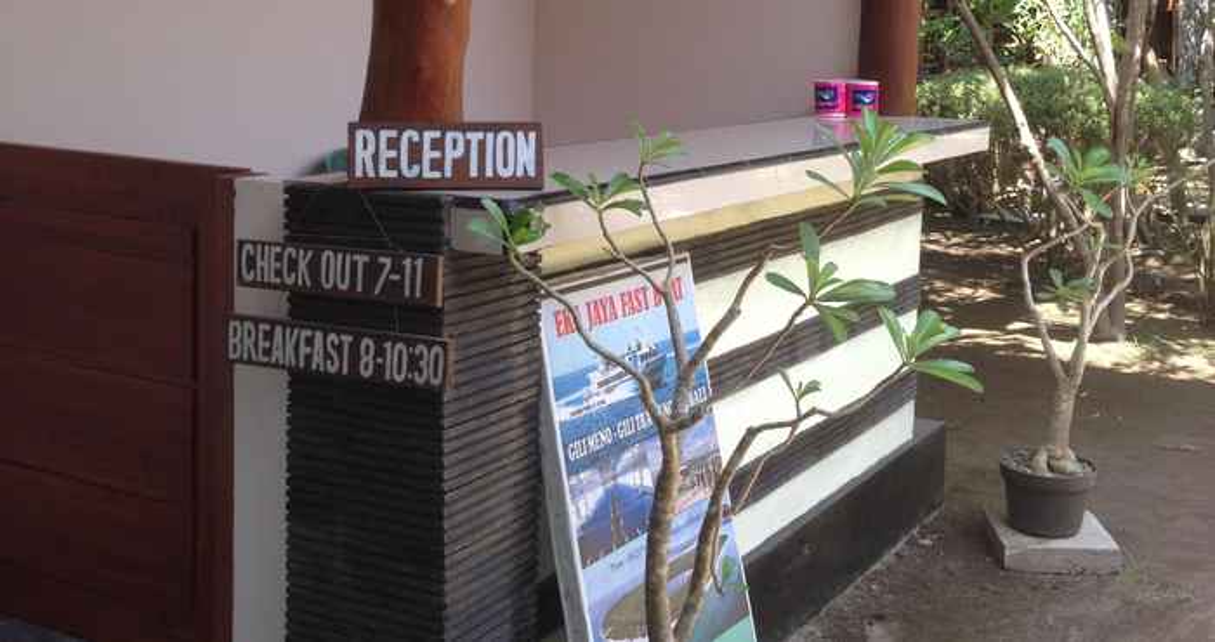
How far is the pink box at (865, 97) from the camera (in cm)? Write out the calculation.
Opposite edges: (856, 79), (856, 115)
Actual size ≈ 14.5 cm
Size in the image = 115 − 79 = 36 px
Focal length ≈ 1550 px
Distance = focal length × actual size / size in the image = 1550 × 14.5 / 36 = 624.3 cm
